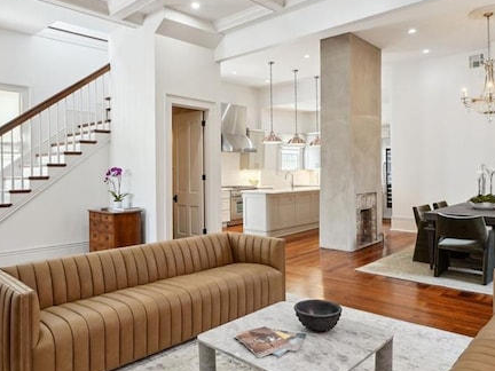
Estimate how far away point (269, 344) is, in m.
2.078
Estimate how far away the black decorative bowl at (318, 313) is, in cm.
221.9
